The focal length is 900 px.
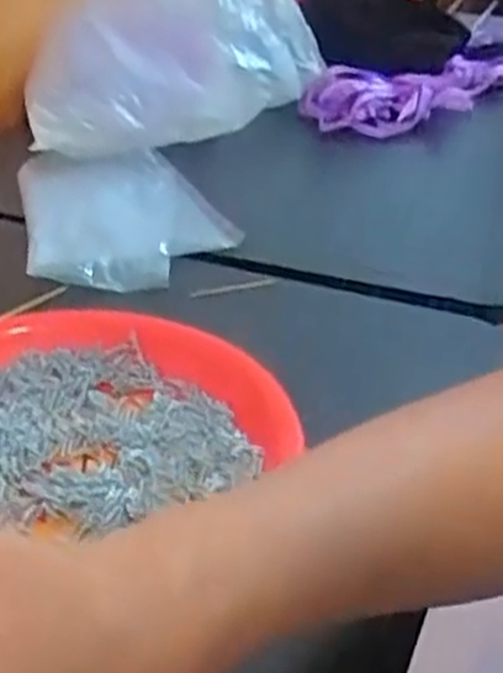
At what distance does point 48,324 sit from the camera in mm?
511

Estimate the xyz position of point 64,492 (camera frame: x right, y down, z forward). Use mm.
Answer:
(-86, 72, 410)

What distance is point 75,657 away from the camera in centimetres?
23.8

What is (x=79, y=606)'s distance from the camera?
0.242 m

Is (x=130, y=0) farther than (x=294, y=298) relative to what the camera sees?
Yes

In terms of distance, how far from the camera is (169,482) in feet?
1.384

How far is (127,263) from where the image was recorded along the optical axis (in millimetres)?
613

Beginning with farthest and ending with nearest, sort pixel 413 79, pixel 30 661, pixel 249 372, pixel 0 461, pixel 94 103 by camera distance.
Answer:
pixel 413 79 > pixel 94 103 > pixel 249 372 > pixel 0 461 > pixel 30 661

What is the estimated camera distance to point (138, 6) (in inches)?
30.07

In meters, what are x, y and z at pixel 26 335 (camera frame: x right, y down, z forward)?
(-0.128, -0.001, 0.504)

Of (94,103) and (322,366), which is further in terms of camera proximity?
(94,103)

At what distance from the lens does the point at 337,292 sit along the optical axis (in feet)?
1.951

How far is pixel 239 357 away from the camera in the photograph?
1.585ft

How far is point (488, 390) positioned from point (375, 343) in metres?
0.255

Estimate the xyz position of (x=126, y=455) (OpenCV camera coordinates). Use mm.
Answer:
(-61, 58, 436)

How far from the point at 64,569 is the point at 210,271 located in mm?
386

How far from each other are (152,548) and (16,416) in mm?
219

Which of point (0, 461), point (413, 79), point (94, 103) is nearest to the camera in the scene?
point (0, 461)

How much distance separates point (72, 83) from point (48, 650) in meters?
0.576

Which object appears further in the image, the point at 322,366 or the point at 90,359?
the point at 322,366

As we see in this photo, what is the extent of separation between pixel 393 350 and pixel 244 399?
0.166 metres

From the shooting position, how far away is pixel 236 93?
80.5 cm

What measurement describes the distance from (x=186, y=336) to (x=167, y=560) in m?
0.254
